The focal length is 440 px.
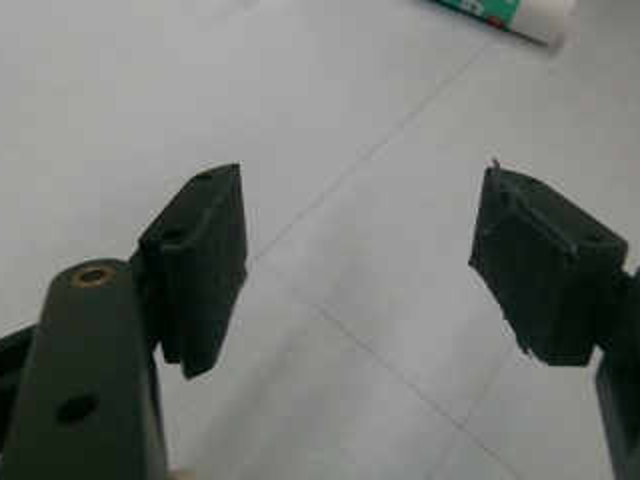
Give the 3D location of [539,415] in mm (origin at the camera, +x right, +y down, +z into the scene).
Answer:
(74, 59, 143)

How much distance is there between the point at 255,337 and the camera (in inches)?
5.94

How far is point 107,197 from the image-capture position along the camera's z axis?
176 mm

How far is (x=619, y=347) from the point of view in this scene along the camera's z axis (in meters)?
0.07

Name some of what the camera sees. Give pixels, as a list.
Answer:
- labelled tube [511,11]

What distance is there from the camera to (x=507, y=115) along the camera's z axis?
21.2 centimetres

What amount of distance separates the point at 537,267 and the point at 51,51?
23.9 centimetres

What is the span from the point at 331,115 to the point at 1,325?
0.505 feet

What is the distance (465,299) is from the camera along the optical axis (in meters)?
0.16

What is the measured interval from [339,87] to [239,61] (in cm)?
5.3

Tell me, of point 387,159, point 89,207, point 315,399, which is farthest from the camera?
point 387,159

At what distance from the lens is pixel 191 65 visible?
21.6 cm

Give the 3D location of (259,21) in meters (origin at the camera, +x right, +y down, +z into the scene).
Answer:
(-0.033, -0.119, 0.236)

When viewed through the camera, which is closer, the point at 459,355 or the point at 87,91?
the point at 459,355

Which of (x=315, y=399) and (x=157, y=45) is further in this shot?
(x=157, y=45)

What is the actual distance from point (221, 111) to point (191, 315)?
145mm

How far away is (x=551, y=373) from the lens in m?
0.15

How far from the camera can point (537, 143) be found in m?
0.20
